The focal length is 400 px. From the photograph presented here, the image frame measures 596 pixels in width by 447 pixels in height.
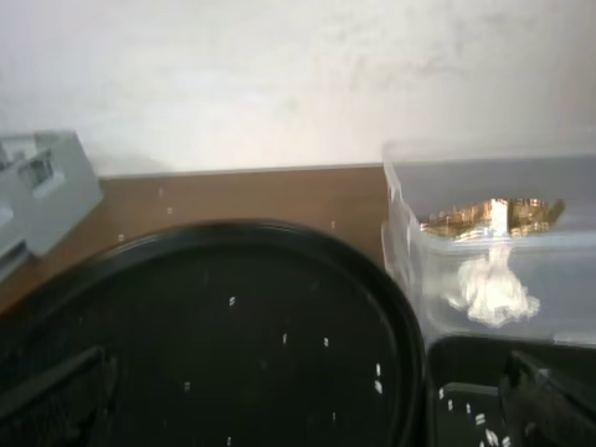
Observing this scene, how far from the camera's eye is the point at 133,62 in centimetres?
57.6

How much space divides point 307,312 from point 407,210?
0.415ft

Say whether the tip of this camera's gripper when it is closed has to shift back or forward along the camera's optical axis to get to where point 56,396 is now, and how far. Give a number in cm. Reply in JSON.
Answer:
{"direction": "back", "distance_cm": 2.0}

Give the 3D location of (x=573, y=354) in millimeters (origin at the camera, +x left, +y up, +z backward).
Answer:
(-187, -89, -267)

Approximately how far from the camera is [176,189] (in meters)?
0.604

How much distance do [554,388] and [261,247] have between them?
0.376 metres

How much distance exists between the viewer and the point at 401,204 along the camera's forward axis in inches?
11.93

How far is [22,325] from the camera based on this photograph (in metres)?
0.364

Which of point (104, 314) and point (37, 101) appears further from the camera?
point (37, 101)

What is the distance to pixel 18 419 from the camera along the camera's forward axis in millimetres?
66

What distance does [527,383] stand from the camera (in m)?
0.083

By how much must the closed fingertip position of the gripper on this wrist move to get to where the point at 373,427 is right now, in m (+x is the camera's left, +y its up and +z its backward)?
(-0.046, -0.094, -0.157)

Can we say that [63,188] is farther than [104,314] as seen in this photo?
Yes

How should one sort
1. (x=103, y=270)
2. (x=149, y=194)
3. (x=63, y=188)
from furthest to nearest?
(x=149, y=194)
(x=63, y=188)
(x=103, y=270)

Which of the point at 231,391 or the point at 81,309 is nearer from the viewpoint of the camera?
the point at 231,391

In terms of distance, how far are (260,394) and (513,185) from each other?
1.048ft

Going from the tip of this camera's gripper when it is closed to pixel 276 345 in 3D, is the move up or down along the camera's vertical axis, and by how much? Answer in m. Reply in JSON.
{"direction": "down", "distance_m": 0.062}

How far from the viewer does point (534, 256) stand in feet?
0.810

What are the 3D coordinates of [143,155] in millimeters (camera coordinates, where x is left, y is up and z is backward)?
(247, 108, -649)

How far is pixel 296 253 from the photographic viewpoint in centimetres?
42.3

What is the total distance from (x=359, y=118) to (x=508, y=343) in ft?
1.292

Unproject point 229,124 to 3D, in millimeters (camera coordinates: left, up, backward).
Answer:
(103, 149, -608)

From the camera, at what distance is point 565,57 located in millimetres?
513

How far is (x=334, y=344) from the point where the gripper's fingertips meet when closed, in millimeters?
228

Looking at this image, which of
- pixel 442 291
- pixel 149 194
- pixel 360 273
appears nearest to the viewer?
pixel 442 291

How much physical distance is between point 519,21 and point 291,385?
1.684ft

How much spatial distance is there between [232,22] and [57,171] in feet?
0.980
